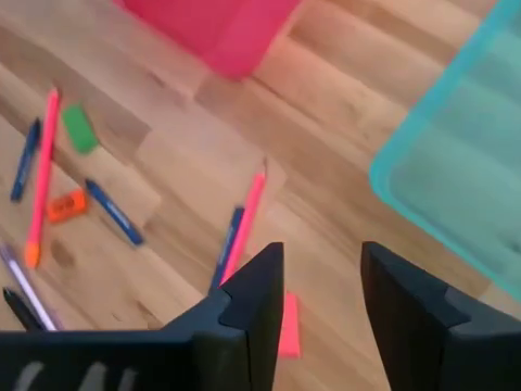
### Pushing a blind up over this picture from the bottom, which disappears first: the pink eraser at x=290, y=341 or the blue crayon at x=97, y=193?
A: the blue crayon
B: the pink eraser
B

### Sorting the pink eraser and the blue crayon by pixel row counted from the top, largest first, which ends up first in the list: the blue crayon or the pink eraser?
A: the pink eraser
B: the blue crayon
A

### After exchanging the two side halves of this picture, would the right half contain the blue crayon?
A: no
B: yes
B

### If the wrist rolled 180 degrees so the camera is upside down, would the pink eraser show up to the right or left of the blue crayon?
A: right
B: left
B

